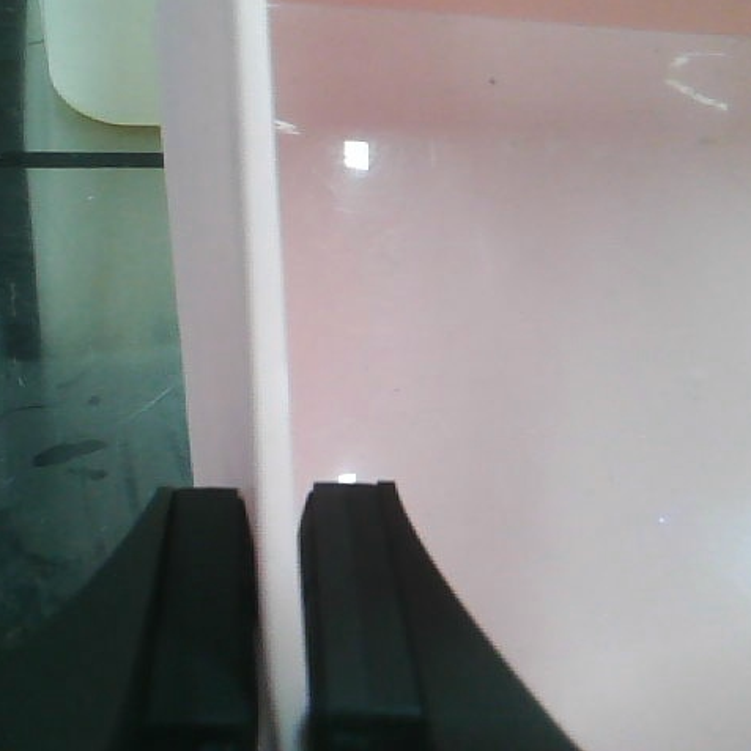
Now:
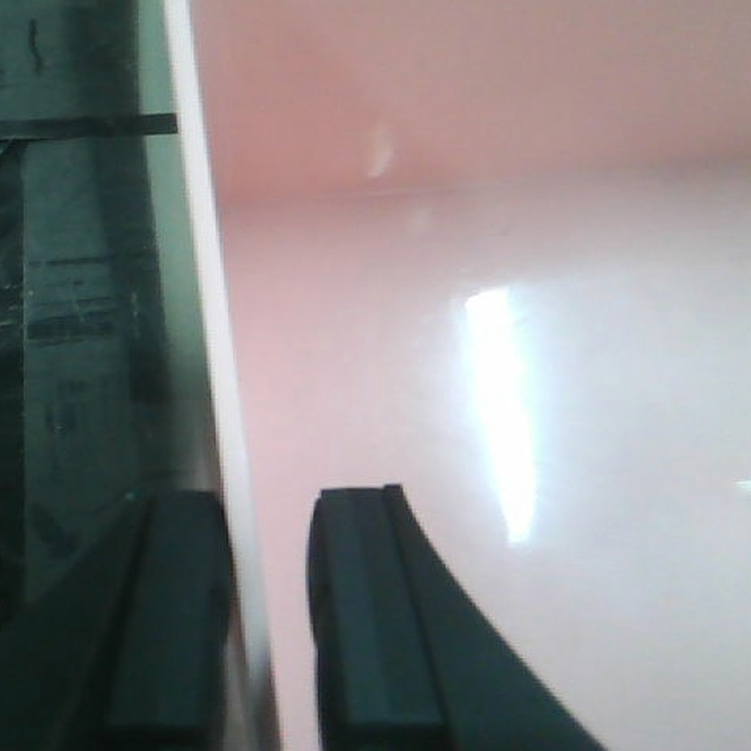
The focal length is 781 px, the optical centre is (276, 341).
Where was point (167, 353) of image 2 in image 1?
[37, 326]
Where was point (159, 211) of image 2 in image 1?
[36, 225]
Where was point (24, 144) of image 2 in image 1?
out of view
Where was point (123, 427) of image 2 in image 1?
[1, 375]
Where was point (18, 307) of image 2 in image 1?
out of view
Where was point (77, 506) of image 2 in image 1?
out of view
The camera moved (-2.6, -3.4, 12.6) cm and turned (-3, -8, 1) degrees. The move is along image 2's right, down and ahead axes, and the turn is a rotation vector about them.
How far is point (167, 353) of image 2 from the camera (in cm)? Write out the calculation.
In image 1: (37, 326)
Lens distortion: small
Without the rotation = (37, 326) rotated by (3, 8, -1) degrees = (151, 289)
Parallax in y = 289 - 353 = -64 px
Pixels from centre = 289 - 341 = -52 px
Depth = (focal length * move down - pixels from centre * move ahead) / parallax = (781 * (-3.4) - (-52) * 12.6) / (-64) = (-2655.4 - (-655.2)) / (-64) = -2000.2 / (-64) = 31.3 cm
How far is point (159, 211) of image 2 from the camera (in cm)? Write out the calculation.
In image 1: (36, 225)
Lens distortion: small
Without the rotation = (36, 225) rotated by (3, 8, -1) degrees = (147, 190)
Parallax in y = 190 - 211 = -21 px
Pixels from centre = 190 - 341 = -151 px
Depth = (focal length * move down - pixels from centre * move ahead) / parallax = (781 * (-3.4) - (-151) * 12.6) / (-21) = (-2655.4 - (-1902.6)) / (-21) = -752.8 / (-21) = 35.8 cm
